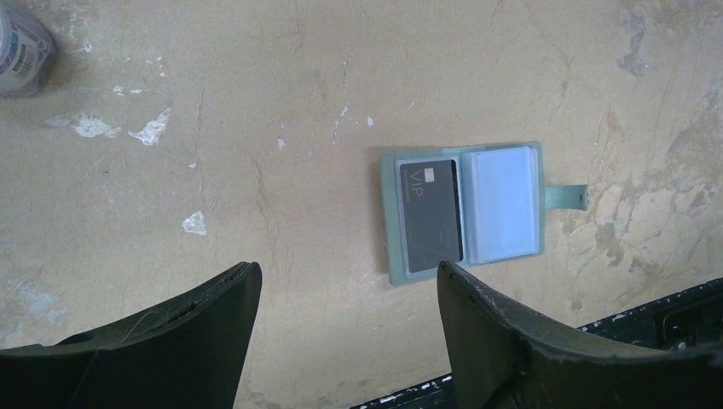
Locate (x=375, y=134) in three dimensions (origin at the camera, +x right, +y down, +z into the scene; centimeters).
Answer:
(0.7, -5.8, 29.0)

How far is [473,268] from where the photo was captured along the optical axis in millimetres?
324

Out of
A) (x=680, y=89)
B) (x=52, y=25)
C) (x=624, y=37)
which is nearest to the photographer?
(x=52, y=25)

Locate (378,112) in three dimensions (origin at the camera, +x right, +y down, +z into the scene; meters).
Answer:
(0.009, -0.075, 0.289)

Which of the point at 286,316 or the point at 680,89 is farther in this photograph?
the point at 680,89

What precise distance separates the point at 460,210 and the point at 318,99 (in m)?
0.144

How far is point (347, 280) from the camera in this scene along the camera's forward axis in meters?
0.295

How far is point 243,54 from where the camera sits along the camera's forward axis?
0.260m

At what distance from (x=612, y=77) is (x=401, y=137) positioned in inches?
8.70

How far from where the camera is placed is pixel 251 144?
0.267 meters

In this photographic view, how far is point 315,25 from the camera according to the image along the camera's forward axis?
27.1cm

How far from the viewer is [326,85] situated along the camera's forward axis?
0.909 ft

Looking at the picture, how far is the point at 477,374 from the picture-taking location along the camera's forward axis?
0.097 metres

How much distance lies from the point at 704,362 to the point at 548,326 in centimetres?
4.7

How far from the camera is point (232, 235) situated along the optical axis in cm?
26.9

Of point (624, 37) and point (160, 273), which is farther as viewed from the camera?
point (624, 37)

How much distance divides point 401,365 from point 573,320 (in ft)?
0.596

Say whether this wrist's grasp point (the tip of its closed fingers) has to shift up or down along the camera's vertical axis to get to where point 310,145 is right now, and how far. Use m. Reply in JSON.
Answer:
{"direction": "up", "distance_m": 0.072}

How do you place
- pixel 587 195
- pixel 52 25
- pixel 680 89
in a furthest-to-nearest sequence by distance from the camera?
pixel 680 89, pixel 587 195, pixel 52 25

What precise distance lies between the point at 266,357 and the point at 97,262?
0.137 m

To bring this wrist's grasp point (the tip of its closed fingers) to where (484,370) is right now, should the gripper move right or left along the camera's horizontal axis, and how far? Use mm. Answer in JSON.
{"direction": "right", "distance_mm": 37}

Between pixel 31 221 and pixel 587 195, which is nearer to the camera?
pixel 31 221

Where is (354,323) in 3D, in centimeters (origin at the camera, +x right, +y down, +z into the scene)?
(-1.1, 9.5, 30.1)

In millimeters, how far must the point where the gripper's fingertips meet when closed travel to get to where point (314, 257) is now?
143

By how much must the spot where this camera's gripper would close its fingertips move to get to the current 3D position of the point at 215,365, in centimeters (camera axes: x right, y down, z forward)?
(-3.5, 2.0, -4.6)

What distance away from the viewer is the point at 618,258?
0.367 meters

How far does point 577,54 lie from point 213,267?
0.362 metres
